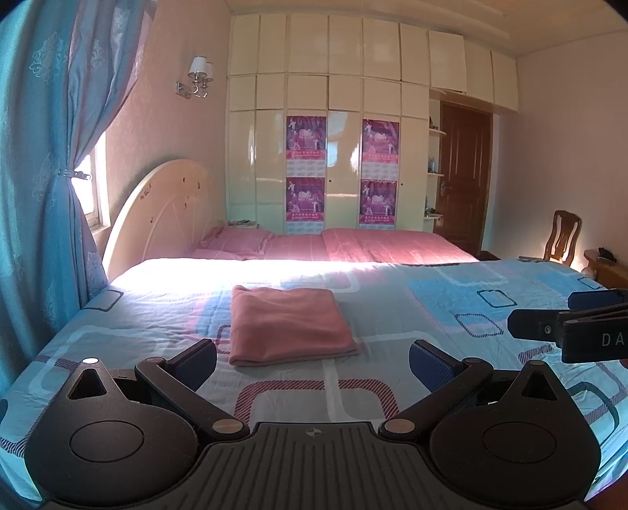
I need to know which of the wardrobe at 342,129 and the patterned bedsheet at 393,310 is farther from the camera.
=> The wardrobe.
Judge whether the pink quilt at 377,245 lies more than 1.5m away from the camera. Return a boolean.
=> True
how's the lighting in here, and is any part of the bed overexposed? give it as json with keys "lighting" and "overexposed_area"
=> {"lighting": "bright daylight from a window on the left", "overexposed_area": "the far part of the bed, near the headboard"}
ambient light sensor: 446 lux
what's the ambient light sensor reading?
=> 446 lux
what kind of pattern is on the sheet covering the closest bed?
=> it has rounded square outlines and curved bands on a light blue and white background.
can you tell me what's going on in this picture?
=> a robot gripper is in front of a bed with a folded pink cloth on it, in a bedroom with cream cabinets, a blue curtain and a wooden door.
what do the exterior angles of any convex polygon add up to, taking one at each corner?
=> they always add up to 360 degrees.
